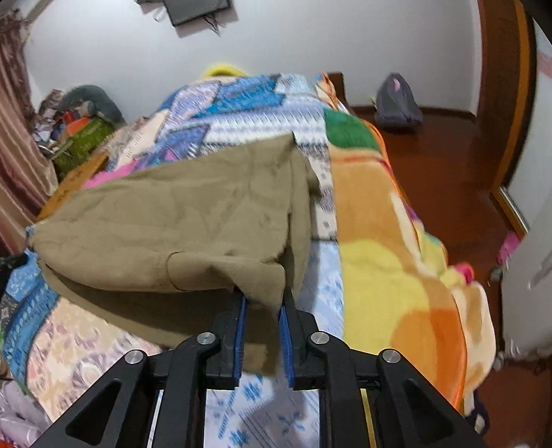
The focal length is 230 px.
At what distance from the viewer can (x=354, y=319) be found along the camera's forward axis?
169 millimetres

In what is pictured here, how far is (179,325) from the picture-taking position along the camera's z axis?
14.4cm

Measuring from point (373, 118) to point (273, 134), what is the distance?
143.9cm

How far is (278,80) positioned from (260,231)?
21.72 inches

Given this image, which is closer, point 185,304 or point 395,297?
point 185,304

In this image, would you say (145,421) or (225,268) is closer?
(145,421)

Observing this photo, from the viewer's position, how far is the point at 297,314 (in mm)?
90

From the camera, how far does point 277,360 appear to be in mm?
132

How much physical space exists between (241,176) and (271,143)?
85 millimetres

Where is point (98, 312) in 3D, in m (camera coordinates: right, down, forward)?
(-0.143, 0.070, 0.138)

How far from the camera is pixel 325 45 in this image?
120.3cm

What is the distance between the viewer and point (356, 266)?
22.1cm

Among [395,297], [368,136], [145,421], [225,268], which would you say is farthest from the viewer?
[368,136]

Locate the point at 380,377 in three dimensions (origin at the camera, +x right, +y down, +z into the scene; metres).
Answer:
(0.034, 0.048, 0.057)

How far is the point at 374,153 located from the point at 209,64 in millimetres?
1469

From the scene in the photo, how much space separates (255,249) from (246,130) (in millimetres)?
328

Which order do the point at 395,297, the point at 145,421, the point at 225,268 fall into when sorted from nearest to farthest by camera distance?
the point at 145,421 < the point at 225,268 < the point at 395,297

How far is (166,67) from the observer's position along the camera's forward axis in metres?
1.257

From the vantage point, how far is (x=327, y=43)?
1193mm

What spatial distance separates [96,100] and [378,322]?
206.4 centimetres

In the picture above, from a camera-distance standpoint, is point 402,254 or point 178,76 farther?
point 178,76

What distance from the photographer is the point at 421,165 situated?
1.074m

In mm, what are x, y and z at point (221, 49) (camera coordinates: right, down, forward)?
(-333, -1183, 1218)
